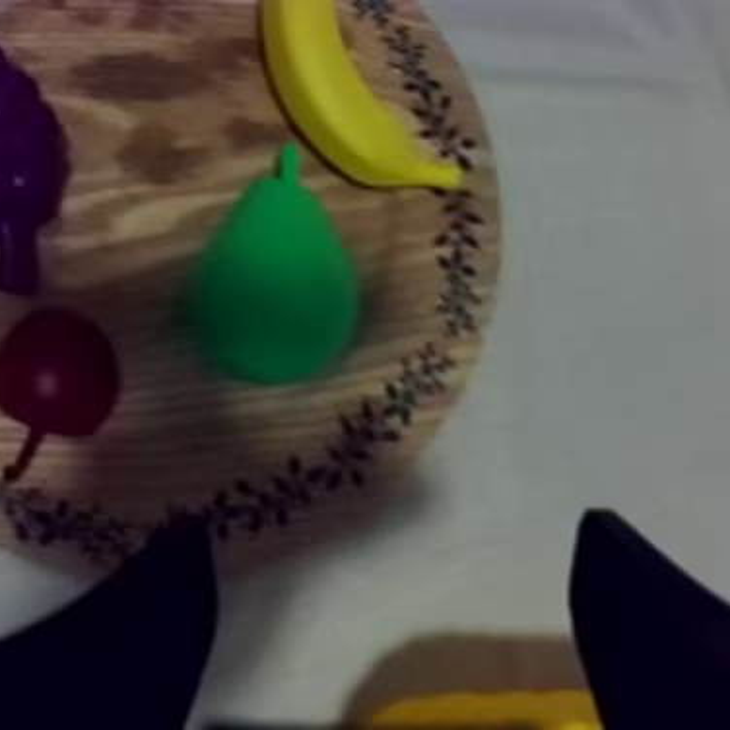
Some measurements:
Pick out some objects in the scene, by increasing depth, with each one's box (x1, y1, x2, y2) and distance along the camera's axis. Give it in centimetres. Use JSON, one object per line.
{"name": "green toy pear", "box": [186, 144, 359, 384], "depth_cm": 25.1}
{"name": "yellow object", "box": [262, 0, 462, 188], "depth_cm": 28.0}

